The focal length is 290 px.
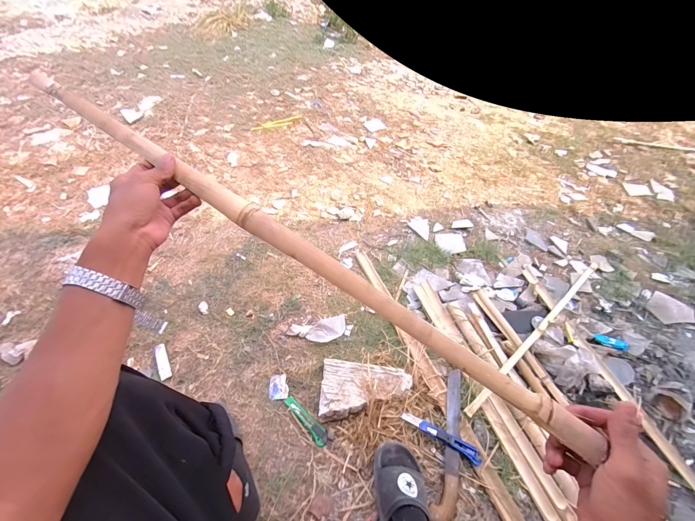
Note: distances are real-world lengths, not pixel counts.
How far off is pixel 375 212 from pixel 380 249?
217 mm

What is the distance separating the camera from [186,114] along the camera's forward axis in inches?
64.98

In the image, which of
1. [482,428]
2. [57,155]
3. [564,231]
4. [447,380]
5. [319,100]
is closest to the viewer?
[482,428]

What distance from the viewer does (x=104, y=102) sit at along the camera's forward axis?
5.418ft

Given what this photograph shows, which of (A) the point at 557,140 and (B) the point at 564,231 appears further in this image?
(A) the point at 557,140

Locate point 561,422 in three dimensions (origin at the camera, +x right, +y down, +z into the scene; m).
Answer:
(0.201, 0.153, 0.274)

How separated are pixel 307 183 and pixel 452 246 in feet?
2.345

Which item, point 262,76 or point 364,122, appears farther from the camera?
point 262,76

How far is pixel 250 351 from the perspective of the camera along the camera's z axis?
2.747 feet

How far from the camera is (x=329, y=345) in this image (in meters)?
0.838

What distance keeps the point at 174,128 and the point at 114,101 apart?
415mm

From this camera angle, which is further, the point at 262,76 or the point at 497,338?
the point at 262,76

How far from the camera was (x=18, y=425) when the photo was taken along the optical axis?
22.8 cm

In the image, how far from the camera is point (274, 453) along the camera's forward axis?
2.203ft

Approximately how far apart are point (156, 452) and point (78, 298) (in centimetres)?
19.0

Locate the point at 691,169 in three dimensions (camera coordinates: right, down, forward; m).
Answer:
(1.908, -0.505, 1.620)

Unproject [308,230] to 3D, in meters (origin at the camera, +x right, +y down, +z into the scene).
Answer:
(-0.157, -0.123, 1.178)

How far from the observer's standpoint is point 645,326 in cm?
91.0

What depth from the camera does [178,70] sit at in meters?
2.018

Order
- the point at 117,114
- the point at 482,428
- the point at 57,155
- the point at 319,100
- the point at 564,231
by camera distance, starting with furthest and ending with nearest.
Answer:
the point at 319,100
the point at 117,114
the point at 57,155
the point at 564,231
the point at 482,428

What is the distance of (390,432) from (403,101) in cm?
197.4

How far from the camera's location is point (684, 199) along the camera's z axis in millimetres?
1401

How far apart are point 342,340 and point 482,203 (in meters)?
0.901
